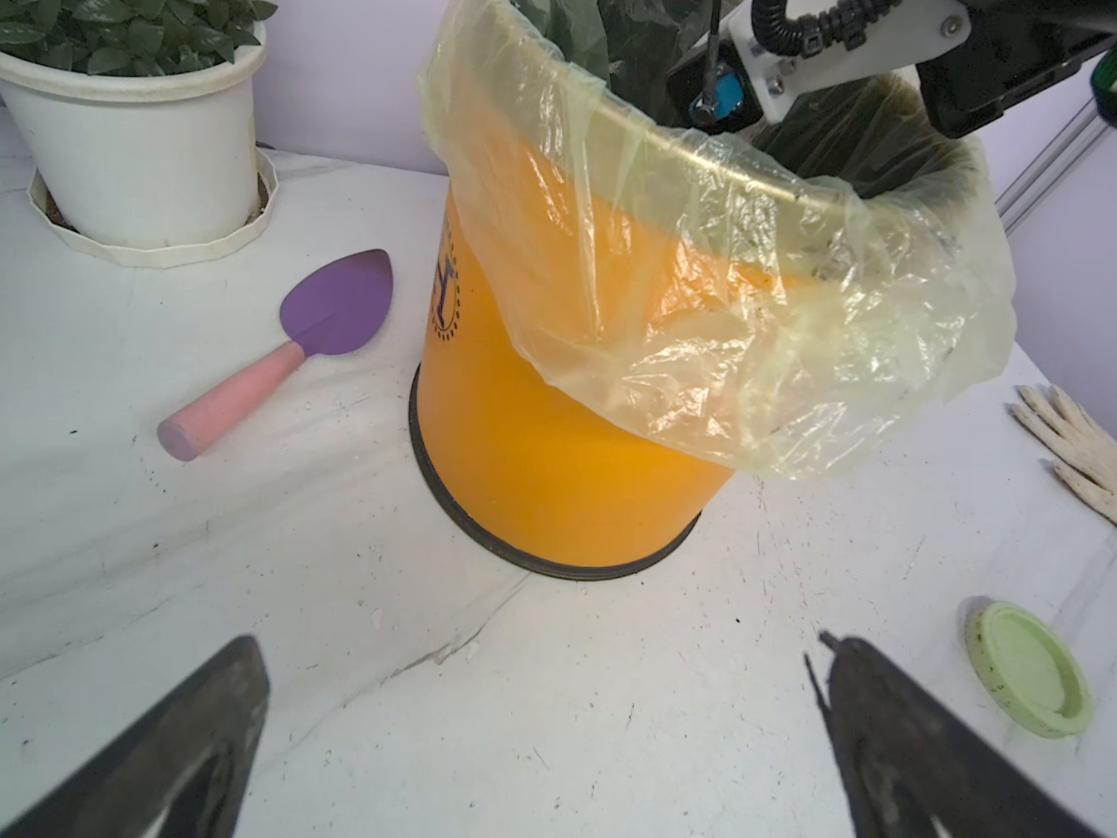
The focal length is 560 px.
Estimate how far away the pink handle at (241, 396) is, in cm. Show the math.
True size ≈ 9.9 cm
Edges: (165, 448), (305, 355)
Apparent size = sqrt((305 - 165)^2 + (448 - 355)^2) = 168 px
Distance from the camera = focal length * true size / apparent size = 560 * 9.9 / 168 = 33.0 cm
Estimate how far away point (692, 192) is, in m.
0.165
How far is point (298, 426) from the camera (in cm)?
36.6
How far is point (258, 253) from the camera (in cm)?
44.8
